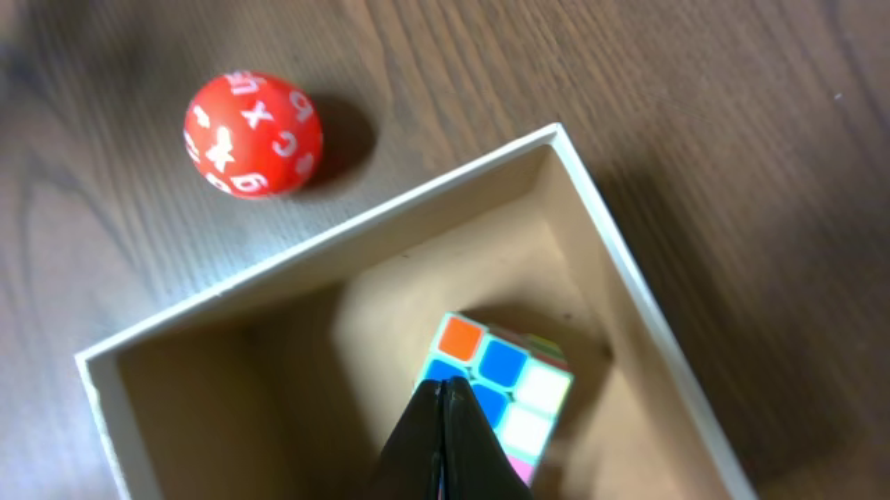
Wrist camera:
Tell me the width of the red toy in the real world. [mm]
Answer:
Roughly 62 millimetres.
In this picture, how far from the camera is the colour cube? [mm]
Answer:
Roughly 181 millimetres.
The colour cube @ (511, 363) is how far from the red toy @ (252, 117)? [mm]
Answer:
Roughly 157 millimetres.
